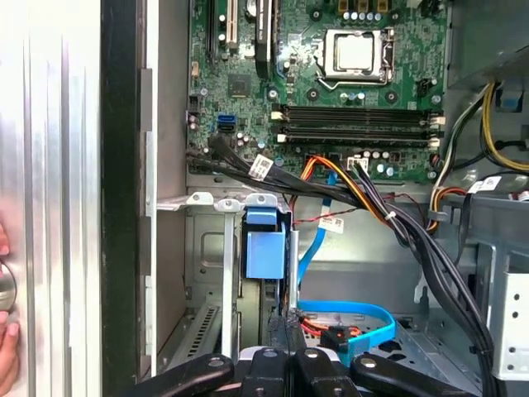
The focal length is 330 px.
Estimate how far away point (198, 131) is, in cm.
31.6
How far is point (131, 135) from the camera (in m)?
0.164
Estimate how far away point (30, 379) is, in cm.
35.3
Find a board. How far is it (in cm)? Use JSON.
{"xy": [226, 86], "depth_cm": 31.5}
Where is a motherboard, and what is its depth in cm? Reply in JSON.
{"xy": [336, 80], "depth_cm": 31.1}
